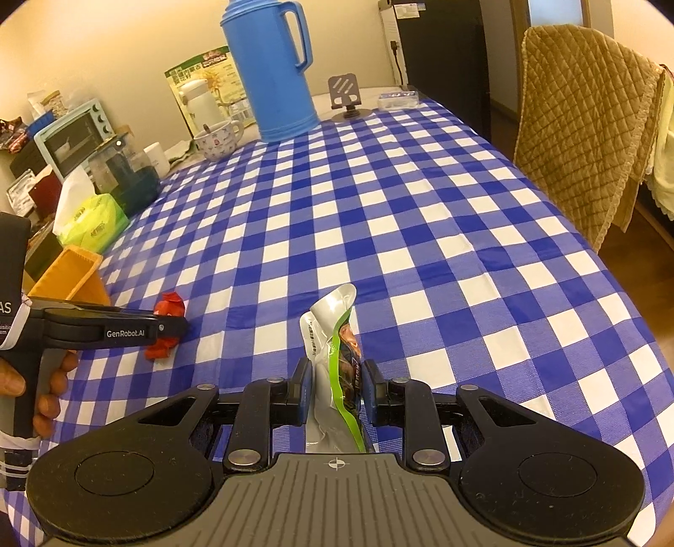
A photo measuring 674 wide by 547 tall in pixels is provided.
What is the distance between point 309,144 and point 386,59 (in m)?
0.880

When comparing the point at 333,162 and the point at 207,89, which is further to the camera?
the point at 207,89

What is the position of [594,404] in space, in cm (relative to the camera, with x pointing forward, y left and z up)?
(14.5, -17.0, -7.4)

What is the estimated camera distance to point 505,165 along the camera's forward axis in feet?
1.122

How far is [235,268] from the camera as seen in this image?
12.57 inches

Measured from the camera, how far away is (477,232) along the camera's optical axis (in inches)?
10.74

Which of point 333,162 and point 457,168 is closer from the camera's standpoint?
point 457,168

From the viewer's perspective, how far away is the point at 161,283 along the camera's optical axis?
0.341 m

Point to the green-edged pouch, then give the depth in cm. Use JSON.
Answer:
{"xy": [337, 370], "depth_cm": 12.7}

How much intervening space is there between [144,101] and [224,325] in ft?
4.596

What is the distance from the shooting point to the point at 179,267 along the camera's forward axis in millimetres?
352

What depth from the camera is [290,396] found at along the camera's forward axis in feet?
0.312

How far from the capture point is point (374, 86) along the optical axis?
3.613ft

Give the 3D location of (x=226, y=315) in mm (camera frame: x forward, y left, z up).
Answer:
(276, 99, -22)

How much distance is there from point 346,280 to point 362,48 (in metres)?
1.196

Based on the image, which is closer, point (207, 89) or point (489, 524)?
point (489, 524)

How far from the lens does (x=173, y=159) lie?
693mm

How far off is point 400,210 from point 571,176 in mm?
630
